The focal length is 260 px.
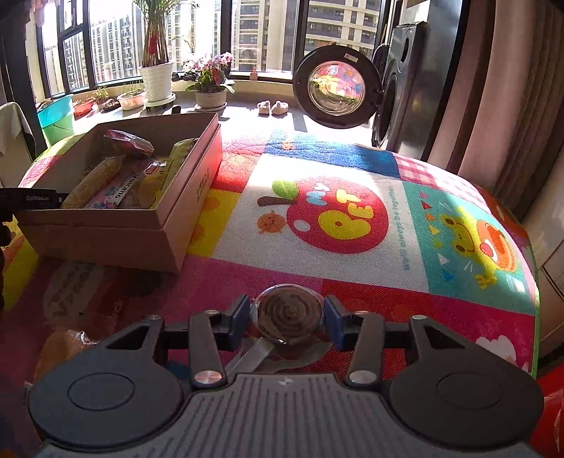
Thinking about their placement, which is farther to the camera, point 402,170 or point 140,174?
point 402,170

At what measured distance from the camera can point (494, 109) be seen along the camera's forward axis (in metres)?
0.360

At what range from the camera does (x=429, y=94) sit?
22.01 inches

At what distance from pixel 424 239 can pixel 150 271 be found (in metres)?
0.281

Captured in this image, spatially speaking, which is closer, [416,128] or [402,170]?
[402,170]

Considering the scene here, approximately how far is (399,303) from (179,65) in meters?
2.679

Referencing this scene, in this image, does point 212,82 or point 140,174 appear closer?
point 140,174

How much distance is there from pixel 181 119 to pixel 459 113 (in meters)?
0.568

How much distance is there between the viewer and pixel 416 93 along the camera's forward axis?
2.213 feet

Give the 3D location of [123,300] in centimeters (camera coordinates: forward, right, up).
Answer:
(18.9, -14.0, -5.4)

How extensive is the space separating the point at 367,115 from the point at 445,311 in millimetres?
1381

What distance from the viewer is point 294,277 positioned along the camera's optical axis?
0.221 m

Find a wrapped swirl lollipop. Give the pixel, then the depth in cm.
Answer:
(289, 314), 12.3 cm

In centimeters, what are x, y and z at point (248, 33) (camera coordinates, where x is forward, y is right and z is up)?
(180.5, -34.0, 181.9)

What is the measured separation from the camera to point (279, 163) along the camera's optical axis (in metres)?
0.344

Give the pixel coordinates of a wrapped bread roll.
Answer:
(67, 349)

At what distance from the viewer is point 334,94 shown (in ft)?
4.486

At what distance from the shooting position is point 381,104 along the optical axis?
3.996 feet

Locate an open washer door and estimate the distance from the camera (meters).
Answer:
(335,92), 1.355 meters

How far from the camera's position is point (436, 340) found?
0.241ft
